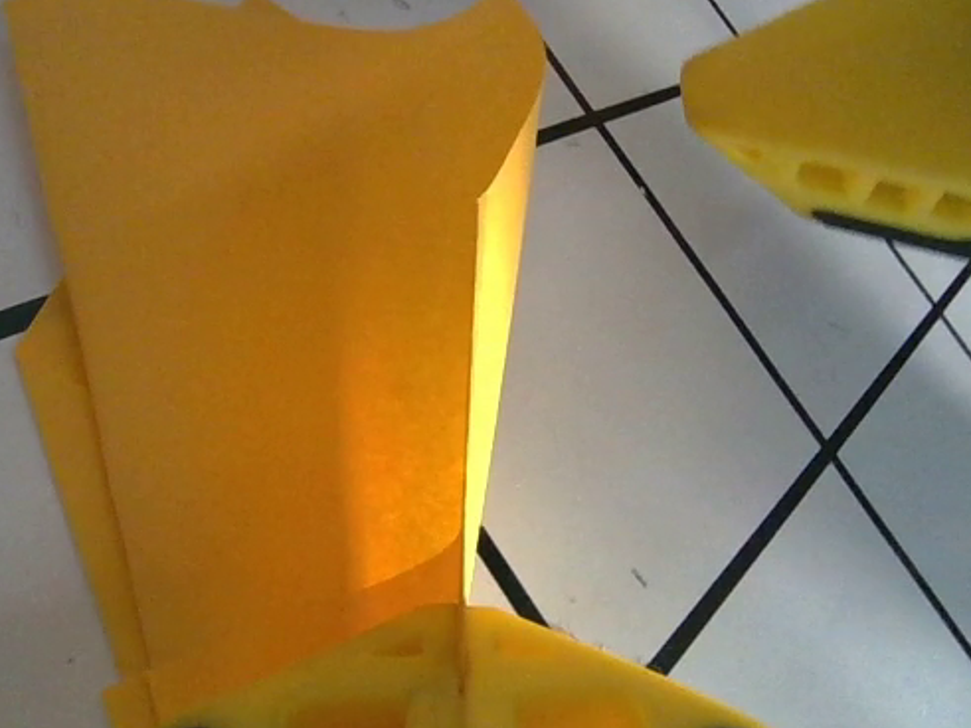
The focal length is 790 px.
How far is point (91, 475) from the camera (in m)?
0.10
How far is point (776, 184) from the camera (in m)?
0.15
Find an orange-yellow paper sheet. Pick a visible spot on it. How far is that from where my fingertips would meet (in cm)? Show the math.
Where the fingertips would meet: at (451, 647), depth ≈ 9.4 cm
Orange-yellow paper sheet: at (260, 359), depth ≈ 12.0 cm
Ahead = object depth - fingertip depth = 12.0 - 9.4 = 2.6 cm
Right of the fingertips ≈ -2.9 cm
Down from the fingertips ≈ -3.5 cm
Distance = √(ahead² + right² + down²) = √(2.6² + (-2.9)² + (-3.5)²) = 5.2 cm
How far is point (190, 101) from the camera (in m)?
0.13
